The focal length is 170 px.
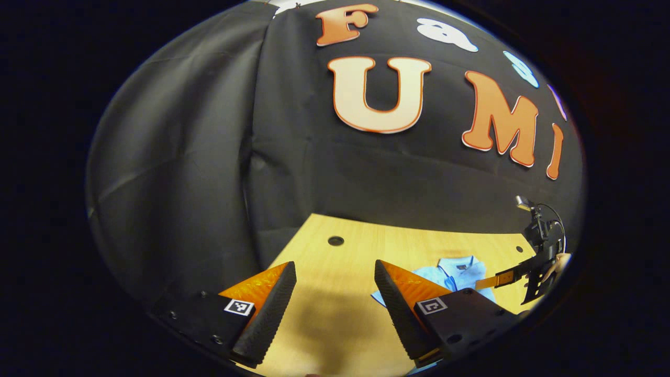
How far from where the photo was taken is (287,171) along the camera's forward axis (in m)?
0.599

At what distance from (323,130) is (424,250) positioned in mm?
577

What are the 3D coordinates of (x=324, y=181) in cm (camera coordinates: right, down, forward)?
(-4.0, -4.5, 61.8)

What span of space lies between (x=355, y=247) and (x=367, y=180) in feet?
0.845

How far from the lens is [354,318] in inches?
10.48

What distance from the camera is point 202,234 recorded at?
0.427 m

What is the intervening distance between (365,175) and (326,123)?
0.245 m

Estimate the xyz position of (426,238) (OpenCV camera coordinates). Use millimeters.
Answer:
(330, 189, 523)

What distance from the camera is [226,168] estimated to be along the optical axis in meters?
0.459

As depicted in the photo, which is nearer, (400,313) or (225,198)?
(400,313)

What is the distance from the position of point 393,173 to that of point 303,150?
1.081 ft

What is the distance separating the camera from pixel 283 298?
104 mm

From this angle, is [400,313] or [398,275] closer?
[400,313]

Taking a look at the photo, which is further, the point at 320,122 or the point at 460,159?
the point at 320,122

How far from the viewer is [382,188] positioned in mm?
553

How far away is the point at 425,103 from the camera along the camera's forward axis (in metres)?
0.377

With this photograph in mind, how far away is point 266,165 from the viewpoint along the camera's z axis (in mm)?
579
